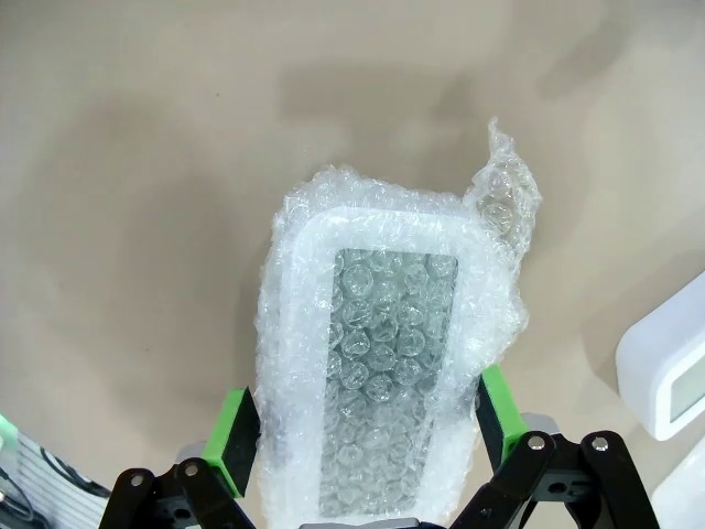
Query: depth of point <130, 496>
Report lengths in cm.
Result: Approx. 7.7 cm
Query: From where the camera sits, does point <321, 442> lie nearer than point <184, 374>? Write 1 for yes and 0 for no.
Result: 1
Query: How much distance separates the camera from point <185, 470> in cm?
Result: Approx. 9.0 cm
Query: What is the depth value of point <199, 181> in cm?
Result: Approx. 15.9 cm
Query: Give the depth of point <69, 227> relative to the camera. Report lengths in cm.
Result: Approx. 16.0 cm
